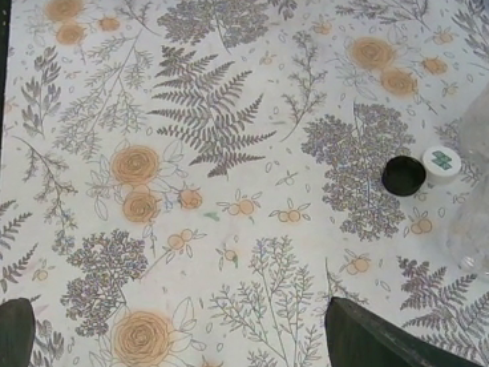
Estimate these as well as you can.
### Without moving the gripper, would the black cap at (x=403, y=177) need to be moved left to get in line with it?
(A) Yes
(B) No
(A)

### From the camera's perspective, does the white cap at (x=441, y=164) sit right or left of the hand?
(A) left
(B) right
(B)

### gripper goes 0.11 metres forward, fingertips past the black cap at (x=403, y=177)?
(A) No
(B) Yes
(A)

